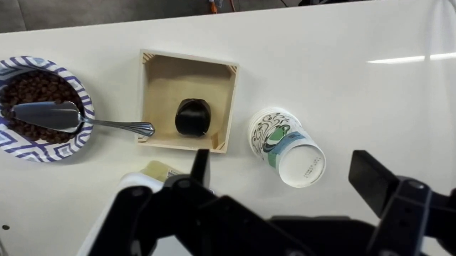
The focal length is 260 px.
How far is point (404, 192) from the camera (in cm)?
10.7
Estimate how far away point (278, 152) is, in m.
0.32
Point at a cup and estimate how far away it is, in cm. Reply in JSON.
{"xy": [284, 146], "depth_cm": 31.8}
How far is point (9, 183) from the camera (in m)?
0.43
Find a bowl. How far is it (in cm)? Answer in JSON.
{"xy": [37, 151], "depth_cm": 38.8}
